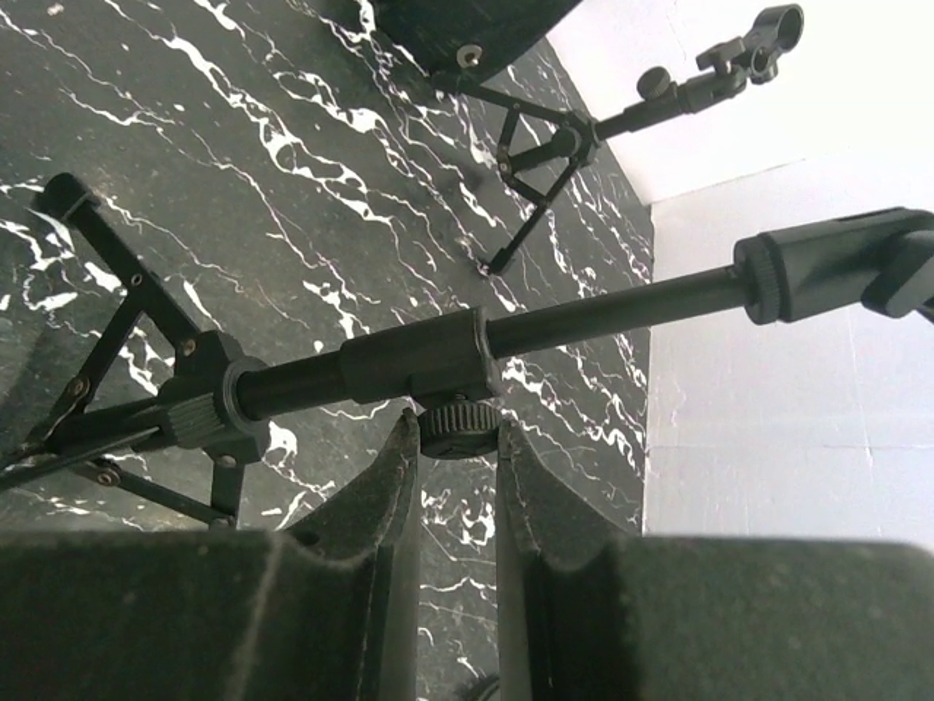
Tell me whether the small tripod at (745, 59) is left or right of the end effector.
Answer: The answer is right.
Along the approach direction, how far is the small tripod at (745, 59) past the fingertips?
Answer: Approx. 31.1cm.
